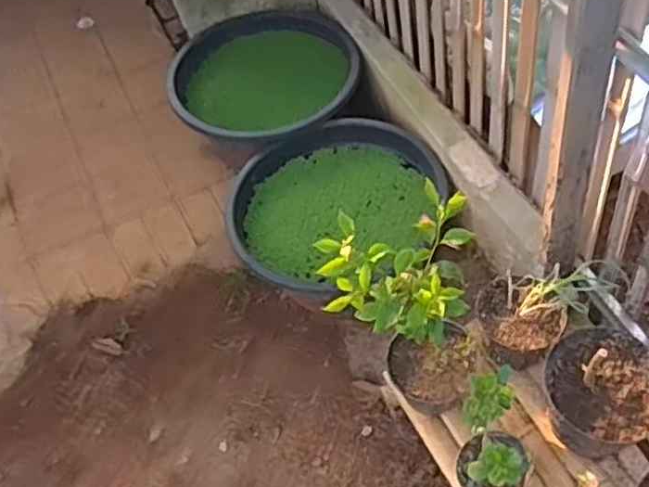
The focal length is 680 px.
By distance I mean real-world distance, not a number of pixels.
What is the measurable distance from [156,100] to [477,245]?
1239 mm

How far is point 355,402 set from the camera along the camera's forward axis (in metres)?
1.66

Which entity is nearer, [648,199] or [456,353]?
[648,199]

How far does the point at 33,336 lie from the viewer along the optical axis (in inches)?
76.83

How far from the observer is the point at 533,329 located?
1284mm

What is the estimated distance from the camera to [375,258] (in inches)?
45.08

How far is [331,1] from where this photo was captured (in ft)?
7.39

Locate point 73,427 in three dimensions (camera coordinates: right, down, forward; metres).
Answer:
(-0.590, 0.447, 1.792)

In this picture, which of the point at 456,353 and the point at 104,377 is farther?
the point at 104,377

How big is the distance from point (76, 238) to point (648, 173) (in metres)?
1.60

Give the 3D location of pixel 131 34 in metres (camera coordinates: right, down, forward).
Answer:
(-0.682, -0.763, 2.683)

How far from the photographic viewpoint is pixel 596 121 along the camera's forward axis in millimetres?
1138

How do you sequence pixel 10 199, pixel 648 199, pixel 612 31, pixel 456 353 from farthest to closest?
pixel 10 199 > pixel 456 353 > pixel 648 199 > pixel 612 31

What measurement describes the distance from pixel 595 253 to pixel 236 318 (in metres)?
0.96

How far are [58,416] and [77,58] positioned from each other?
1.35 m

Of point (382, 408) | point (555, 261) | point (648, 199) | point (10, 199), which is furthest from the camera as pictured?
point (10, 199)

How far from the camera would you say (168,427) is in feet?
5.72

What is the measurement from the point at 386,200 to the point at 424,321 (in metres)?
0.70

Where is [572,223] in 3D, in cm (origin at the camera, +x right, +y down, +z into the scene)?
(51.0, -4.2, 133.6)

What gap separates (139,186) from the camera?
7.124 feet

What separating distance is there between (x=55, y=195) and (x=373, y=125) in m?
0.97

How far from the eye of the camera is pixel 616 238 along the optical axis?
1297 mm

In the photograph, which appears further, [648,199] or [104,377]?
[104,377]
